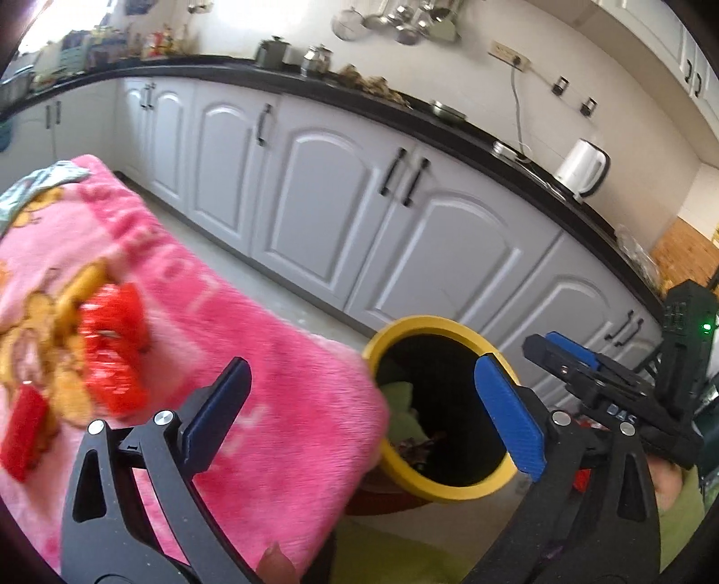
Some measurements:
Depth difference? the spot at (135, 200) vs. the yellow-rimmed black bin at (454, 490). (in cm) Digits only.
7.4

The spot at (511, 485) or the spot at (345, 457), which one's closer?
spot at (345, 457)

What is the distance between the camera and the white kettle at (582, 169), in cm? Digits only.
66.9

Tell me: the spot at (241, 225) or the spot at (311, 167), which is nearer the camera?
spot at (311, 167)

